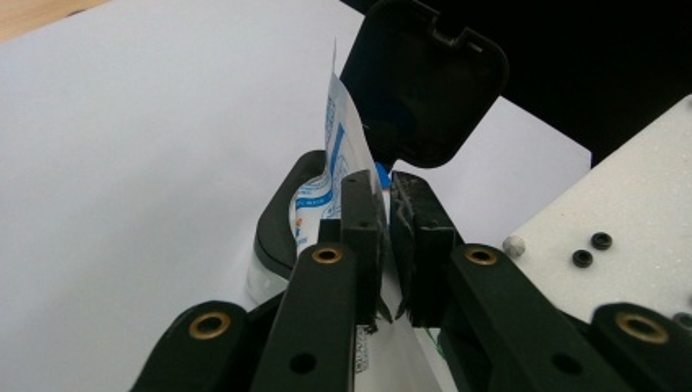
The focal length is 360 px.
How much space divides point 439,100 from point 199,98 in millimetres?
211

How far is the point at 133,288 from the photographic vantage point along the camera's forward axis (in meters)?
0.206

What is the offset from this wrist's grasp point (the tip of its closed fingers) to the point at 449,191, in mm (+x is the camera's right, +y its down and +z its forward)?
(85, -6, 214)

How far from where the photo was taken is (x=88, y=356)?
0.183 m

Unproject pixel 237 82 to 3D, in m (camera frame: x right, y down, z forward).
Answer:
(-0.099, -0.103, 0.321)

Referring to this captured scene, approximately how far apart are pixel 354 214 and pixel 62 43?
33.4 centimetres

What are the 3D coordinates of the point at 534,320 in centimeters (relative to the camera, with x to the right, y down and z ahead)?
(3.0, 2.0, 5.7)

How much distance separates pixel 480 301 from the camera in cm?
6.2

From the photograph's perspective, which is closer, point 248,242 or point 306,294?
point 306,294

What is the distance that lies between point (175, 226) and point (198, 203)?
22 millimetres

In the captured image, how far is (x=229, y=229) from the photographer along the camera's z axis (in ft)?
0.799

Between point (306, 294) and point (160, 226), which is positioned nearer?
point (306, 294)

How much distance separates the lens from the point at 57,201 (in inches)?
8.63

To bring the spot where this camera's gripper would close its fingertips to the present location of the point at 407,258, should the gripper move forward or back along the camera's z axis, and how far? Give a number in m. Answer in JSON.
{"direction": "back", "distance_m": 0.025}

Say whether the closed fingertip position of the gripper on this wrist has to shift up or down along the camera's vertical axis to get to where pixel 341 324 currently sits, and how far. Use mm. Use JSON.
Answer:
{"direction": "down", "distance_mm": 19}

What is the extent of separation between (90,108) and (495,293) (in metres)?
0.306

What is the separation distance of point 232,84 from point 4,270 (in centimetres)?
20.7

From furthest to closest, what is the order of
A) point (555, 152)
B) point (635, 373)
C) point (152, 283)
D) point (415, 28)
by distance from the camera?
point (555, 152) → point (152, 283) → point (415, 28) → point (635, 373)

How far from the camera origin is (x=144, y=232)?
0.225 m

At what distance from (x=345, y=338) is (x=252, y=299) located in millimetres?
185

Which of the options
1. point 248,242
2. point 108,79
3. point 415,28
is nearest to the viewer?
point 415,28

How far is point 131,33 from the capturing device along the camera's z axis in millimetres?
316

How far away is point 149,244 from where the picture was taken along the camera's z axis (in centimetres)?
22.2

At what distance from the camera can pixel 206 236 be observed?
23.6cm

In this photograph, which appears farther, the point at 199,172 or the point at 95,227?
the point at 199,172

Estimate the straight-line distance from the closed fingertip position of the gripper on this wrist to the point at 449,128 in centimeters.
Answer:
9.2

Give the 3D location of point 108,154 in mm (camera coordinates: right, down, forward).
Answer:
(-167, -29, 247)
